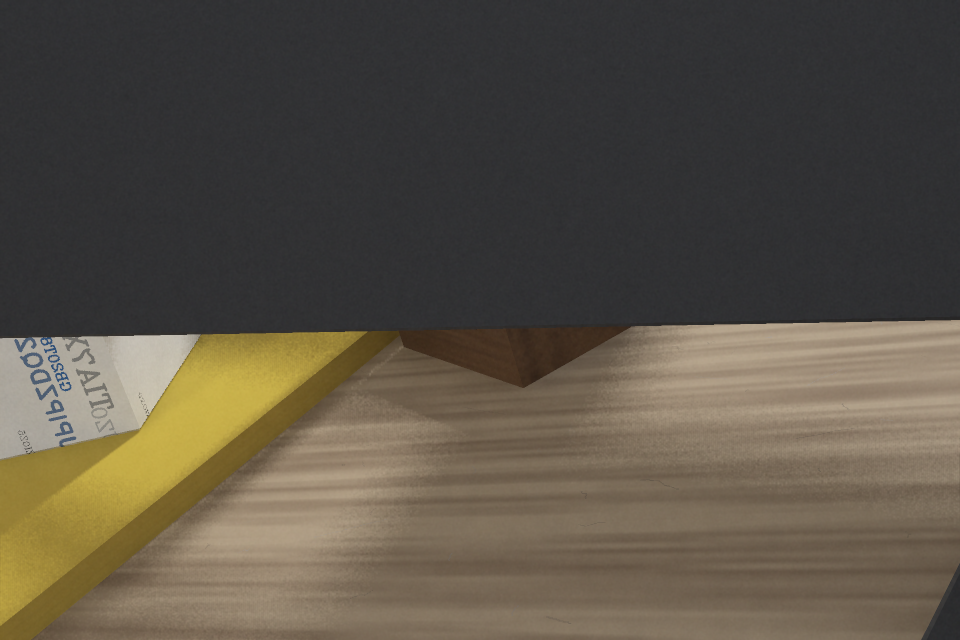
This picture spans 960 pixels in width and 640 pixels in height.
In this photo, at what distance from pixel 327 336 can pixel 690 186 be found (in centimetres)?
26.6

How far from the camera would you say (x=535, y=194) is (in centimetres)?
22.1

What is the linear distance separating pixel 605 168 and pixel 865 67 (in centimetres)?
4.0

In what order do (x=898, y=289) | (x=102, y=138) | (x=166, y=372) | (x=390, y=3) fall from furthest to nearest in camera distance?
(x=166, y=372)
(x=102, y=138)
(x=390, y=3)
(x=898, y=289)

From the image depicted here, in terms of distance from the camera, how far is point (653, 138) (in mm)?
207

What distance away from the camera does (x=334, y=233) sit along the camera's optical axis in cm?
24.5

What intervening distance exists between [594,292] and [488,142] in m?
0.03

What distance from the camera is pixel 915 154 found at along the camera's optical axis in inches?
7.44

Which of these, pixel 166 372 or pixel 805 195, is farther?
pixel 166 372

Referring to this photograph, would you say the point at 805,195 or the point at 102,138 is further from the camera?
the point at 102,138

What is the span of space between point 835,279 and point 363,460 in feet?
0.69

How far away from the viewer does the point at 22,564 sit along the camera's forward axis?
0.38m

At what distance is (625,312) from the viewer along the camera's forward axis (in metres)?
0.22

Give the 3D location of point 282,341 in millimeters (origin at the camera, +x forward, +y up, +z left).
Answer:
(469, -6, 59)

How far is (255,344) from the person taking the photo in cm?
47.3

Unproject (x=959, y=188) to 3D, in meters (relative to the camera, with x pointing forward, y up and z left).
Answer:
(0.188, 0.016, -0.058)

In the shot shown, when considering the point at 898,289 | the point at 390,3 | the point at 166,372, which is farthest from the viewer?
the point at 166,372

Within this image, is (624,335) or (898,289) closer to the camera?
(898,289)

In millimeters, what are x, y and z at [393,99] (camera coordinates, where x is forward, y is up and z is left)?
(227, 32, 13)

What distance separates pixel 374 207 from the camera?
0.24 m

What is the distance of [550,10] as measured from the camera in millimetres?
206

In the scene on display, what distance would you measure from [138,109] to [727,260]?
4.07 inches

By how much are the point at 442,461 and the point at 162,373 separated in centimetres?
11.4
